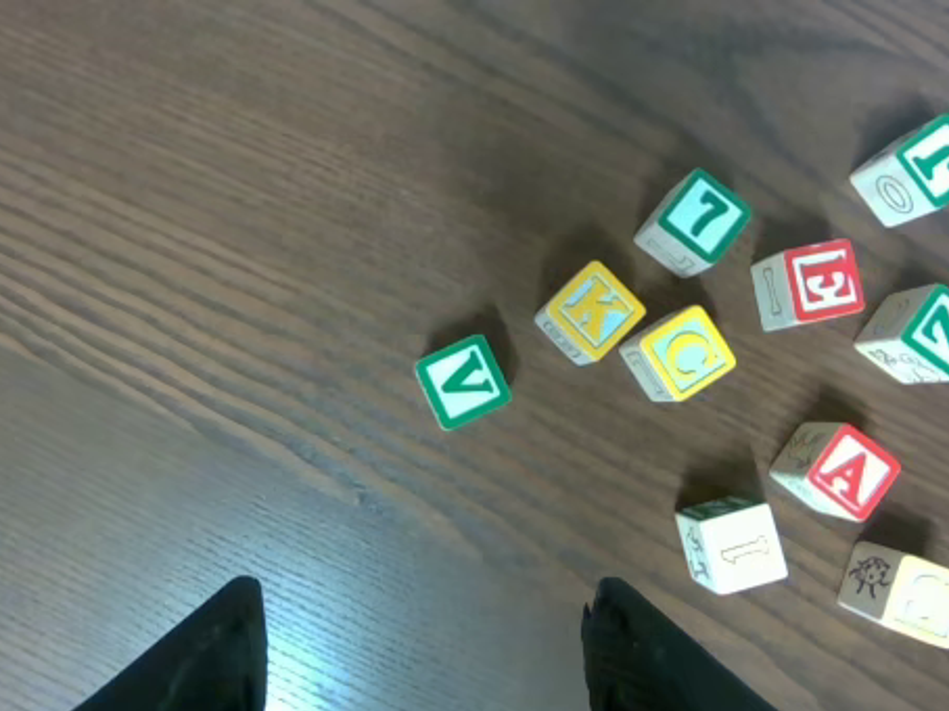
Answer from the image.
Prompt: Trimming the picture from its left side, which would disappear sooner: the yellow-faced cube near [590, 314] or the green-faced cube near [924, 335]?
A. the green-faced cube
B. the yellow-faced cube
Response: B

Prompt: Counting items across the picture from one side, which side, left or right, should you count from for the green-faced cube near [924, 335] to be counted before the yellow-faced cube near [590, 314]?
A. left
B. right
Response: B

